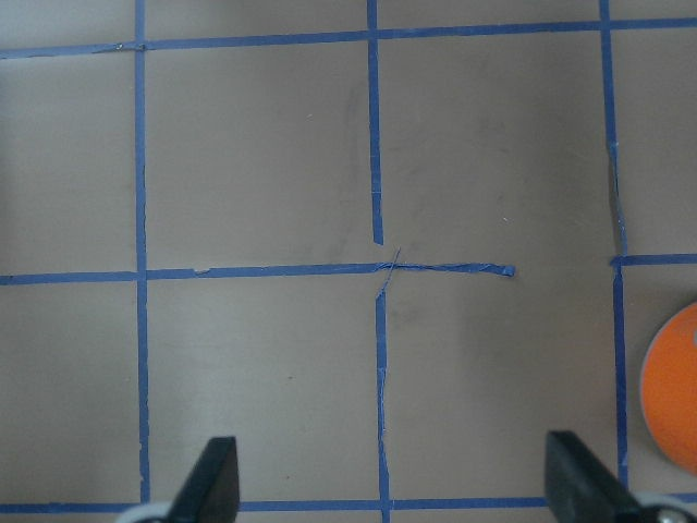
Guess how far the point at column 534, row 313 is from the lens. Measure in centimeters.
About 50.8 cm.
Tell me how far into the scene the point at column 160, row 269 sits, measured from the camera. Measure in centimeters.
52.2 cm, roughly.
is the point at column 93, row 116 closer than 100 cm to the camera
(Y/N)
Y
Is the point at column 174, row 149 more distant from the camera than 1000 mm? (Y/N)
N
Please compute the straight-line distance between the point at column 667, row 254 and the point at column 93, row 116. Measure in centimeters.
They're about 60.3 cm apart.
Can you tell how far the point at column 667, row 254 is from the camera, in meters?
Somewhere near 0.504 m.
